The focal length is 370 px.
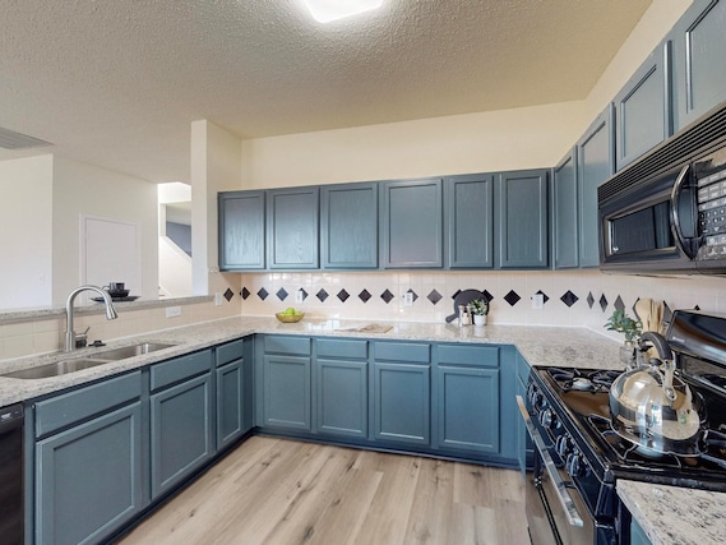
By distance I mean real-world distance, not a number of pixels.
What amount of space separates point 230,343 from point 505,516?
1987 millimetres

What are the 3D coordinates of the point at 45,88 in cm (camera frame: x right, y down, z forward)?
(-233, -135, 265)

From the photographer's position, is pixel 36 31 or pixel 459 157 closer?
pixel 36 31

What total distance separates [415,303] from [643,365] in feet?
7.01

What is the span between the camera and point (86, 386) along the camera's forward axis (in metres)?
1.60

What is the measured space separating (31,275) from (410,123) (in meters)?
4.67

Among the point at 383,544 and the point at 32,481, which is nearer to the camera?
the point at 32,481

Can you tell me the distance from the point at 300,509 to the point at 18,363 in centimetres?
162

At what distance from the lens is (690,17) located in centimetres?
112

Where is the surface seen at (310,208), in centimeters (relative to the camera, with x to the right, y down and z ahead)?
(-45, -54, 312)

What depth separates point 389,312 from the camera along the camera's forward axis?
3297 millimetres

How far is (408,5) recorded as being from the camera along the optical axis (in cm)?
190

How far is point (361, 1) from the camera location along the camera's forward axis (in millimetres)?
1864

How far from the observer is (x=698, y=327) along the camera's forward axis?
1.47m

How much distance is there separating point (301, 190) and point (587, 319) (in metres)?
2.49

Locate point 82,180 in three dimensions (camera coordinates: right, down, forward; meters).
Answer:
(-3.54, -1.16, 4.56)

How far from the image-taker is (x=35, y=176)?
4271mm

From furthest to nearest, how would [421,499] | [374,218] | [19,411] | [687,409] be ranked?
[374,218]
[421,499]
[19,411]
[687,409]

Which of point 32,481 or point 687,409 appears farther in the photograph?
point 32,481

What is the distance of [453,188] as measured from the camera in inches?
112

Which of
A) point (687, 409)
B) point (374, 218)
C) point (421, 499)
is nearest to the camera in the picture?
point (687, 409)

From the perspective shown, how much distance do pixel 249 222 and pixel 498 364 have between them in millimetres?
2325

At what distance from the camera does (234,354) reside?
2.66 meters
